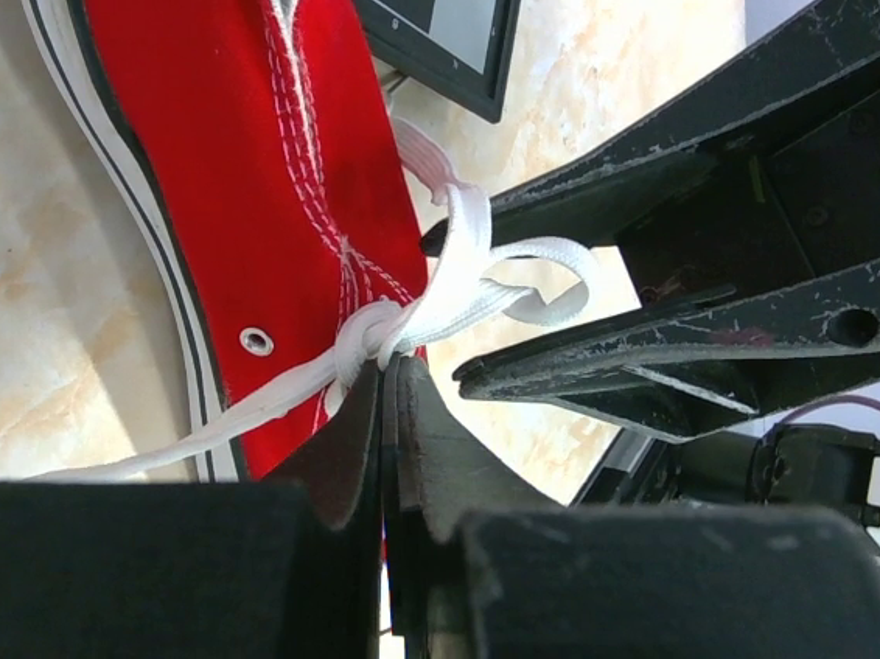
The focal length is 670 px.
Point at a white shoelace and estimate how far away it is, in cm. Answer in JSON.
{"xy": [386, 328], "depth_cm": 13.7}
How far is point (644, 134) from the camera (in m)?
0.159
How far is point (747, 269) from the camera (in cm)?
17.8
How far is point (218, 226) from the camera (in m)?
0.135
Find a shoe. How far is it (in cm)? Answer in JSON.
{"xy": [188, 6], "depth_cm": 11.3}
